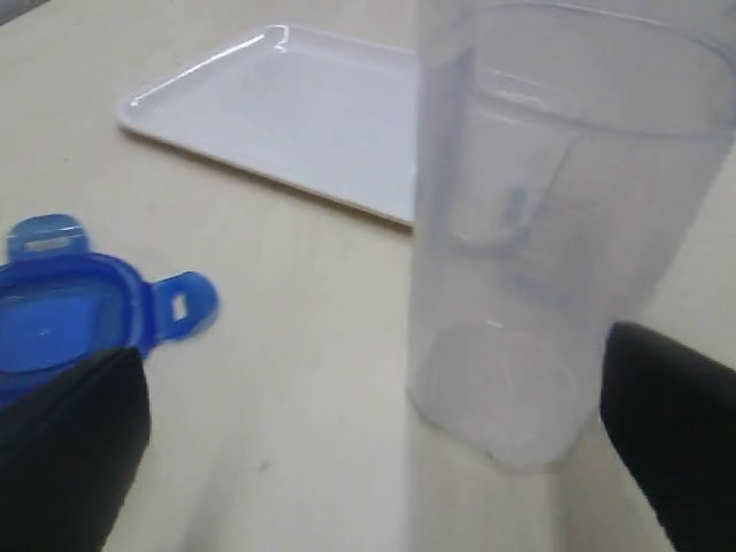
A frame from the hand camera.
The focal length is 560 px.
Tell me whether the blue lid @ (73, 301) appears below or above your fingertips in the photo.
Above
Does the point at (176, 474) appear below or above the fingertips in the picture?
Below
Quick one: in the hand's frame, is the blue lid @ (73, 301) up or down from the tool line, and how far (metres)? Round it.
0.03 m down
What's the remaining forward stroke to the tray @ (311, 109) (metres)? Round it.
0.28 m
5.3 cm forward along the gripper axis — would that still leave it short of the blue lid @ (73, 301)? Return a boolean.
True
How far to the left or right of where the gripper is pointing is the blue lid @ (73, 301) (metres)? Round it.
0.12 m left
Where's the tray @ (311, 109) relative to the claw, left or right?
Left
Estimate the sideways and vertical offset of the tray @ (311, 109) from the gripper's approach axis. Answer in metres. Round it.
0.04 m left, then 0.03 m up
